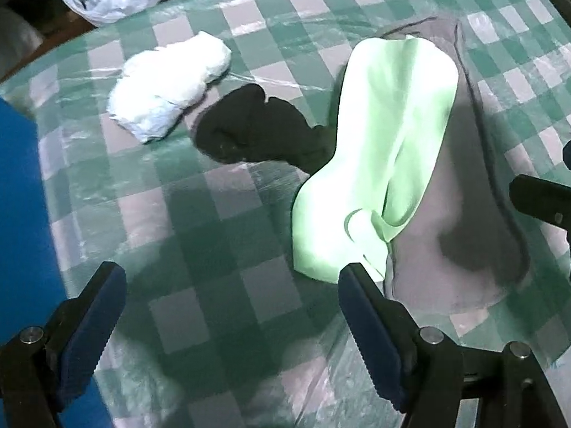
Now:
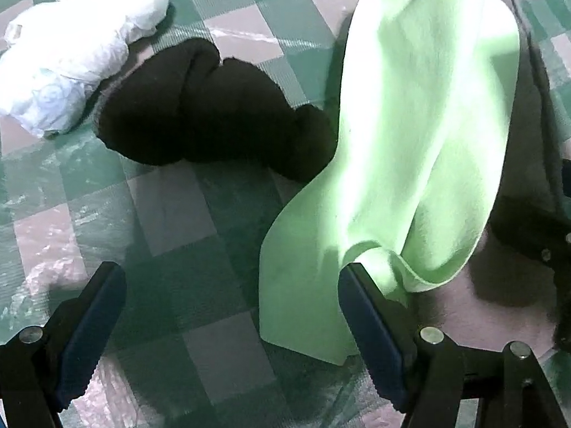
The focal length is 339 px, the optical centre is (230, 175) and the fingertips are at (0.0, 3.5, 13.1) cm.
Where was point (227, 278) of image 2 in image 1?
[269, 233]
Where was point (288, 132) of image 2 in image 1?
[307, 142]
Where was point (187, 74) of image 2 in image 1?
[251, 106]
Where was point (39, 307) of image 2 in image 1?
[138, 257]
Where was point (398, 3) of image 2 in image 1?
[377, 56]
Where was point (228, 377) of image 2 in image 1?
[270, 301]
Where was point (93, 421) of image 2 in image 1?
[170, 342]
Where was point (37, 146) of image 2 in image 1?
[137, 148]
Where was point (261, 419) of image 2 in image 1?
[293, 334]
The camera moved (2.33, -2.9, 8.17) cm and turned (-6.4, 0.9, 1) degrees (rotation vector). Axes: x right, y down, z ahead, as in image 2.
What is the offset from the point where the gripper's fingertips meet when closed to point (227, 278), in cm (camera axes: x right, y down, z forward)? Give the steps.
Same point in image 1: (269, 233)
Lens distortion: small
Without the rotation = (269, 233) rotated by (6.4, -0.9, -1) degrees = (264, 194)
Disparity in y = 194 - 278 = -84 px
Pixels from centre = 194 - 175 = 19 px
Depth = (focal length * move down - pixels from centre * move ahead) / disparity = (339 * (-2.9) - 19 * 8.17) / (-84) = (-983.1 - 155.23) / (-84) = -1138.33 / (-84) = 13.6 cm
Right of the camera ≈ -0.1 cm
Down from the camera ≈ 4.3 cm
Offset = (right, down, depth) - fingertips = (-0.1, 4.3, 13.6) - (0.0, 3.5, 13.1) = (-0.1, 0.8, 0.5) cm
Between the fingers? yes
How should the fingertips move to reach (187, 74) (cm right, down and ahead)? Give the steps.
Same point in image 1: (251, 106)
Lens distortion: small
Without the rotation = (251, 106) rotated by (6.4, -0.9, -1) degrees = (245, 65)
Disparity in x = 245 - 187 = 58 px
Pixels from centre = 245 - 230 = 15 px
Depth = (focal length * move right - pixels from centre * move ahead) / disparity = (339 * 2.33 - 15 * 8.17) / 58 = (789.87 - 122.55) / 58 = 667.32 / 58 = 11.5 cm
Right of the camera ≈ -1.5 cm
Down from the camera ≈ -3.6 cm
Offset = (right, down, depth) - fingertips = (-1.5, -3.6, 11.5) - (0.0, 3.5, 13.1) = (-1.5, -7.1, -1.6) cm
Between the fingers? no
